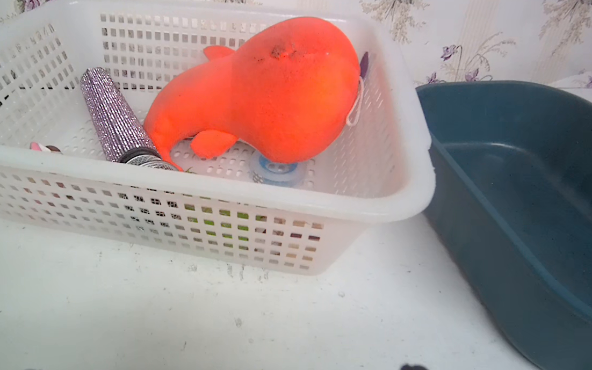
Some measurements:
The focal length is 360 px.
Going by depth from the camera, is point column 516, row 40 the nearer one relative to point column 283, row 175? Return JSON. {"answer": false}
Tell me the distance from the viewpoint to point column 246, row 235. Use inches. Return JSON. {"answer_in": 8.8}
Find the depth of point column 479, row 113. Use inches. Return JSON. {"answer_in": 15.7}
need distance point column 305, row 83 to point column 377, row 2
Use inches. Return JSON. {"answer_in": 10.1}
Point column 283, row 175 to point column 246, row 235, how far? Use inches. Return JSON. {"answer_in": 4.2}
